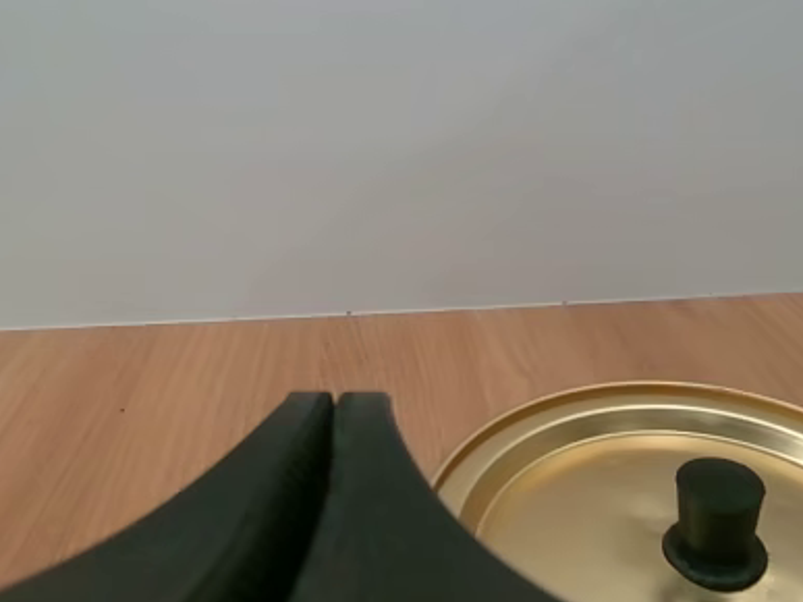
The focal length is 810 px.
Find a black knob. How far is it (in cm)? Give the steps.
Location: (712, 546)
Endpoints: (715, 459), (715, 590)
Span in the image = 590 − 459 = 131 px
Actual span ≈ 3.3 cm
Distance from the camera = focal length × actual span / span in the image = 810 × 3.3 / 131 = 20.4 cm
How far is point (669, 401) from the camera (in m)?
0.294
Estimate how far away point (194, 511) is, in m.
0.082
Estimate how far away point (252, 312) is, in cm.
50.8
